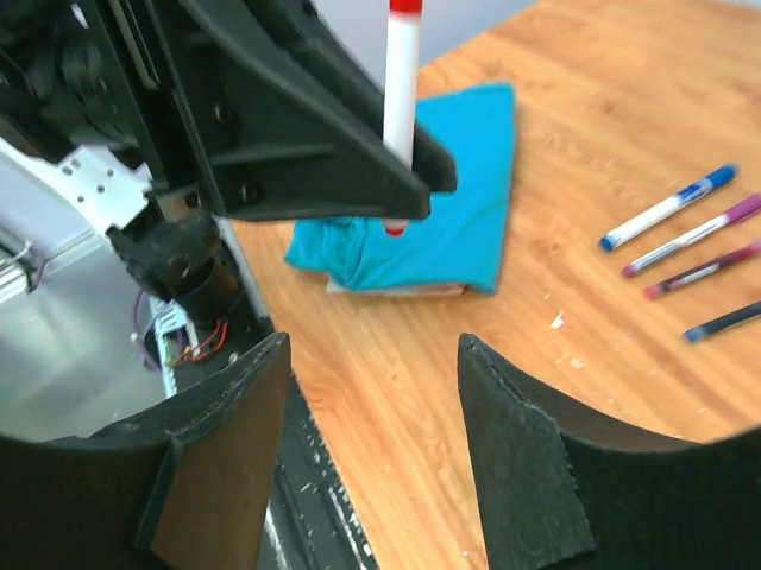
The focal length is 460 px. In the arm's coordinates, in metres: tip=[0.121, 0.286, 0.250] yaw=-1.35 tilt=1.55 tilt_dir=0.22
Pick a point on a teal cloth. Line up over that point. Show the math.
Teal cloth: at (453, 246)
Spot straight below the gripper: (460, 514)
Error right in the picture ~ 0.024 m
Error up in the picture ~ 0.225 m
Picture right, in the arm's axes = (cos(yaw), sin(yaw)) = (cos(-1.35), sin(-1.35)) = (0.219, -0.976)
Picture up, in the arm's axes = (-sin(yaw), cos(yaw)) = (0.976, 0.219)
Move = error right * picture right + error up * picture up = 0.024 * (0.219, -0.976) + 0.225 * (0.976, 0.219) = (0.225, 0.026) m
New position = tip + move = (0.121, 0.286) + (0.225, 0.026) = (0.346, 0.312) m
Distance to move = sqrt(0.225**2 + 0.026**2) = 0.226 m
Lined up before moving (within 0.02 m)? 0.226 >= 0.02, so no
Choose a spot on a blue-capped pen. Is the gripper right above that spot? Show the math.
Blue-capped pen: at (725, 175)
Spot straight below the gripper: (460, 514)
Error right in the picture ~ 0.280 m
Error up in the picture ~ 0.264 m
Picture right, in the arm's axes = (cos(yaw), sin(yaw)) = (cos(-1.35), sin(-1.35)) = (0.219, -0.976)
Picture up, in the arm's axes = (-sin(yaw), cos(yaw)) = (0.976, 0.219)
Move = error right * picture right + error up * picture up = 0.280 * (0.219, -0.976) + 0.264 * (0.976, 0.219) = (0.319, -0.215) m
New position = tip + move = (0.121, 0.286) + (0.319, -0.215) = (0.440, 0.071) m
Distance to move = sqrt(0.319**2 + (-0.215)**2) = 0.385 m
Lined up (within 0.02 m)? 0.385 >= 0.02, so no
